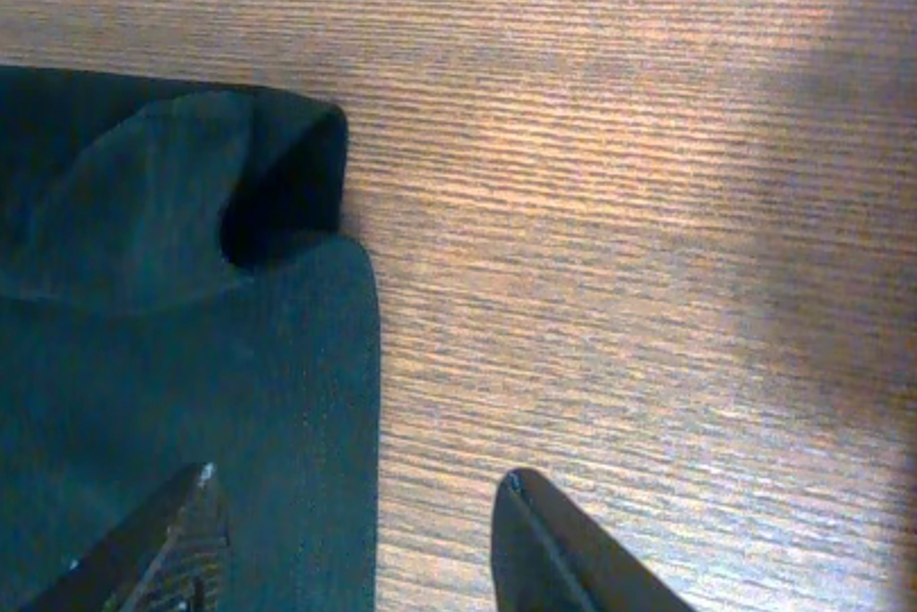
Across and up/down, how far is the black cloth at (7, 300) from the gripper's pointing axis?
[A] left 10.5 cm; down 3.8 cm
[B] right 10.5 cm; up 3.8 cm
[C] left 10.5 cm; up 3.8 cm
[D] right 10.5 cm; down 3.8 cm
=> A
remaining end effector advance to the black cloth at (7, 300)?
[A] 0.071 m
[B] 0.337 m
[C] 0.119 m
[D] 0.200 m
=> C
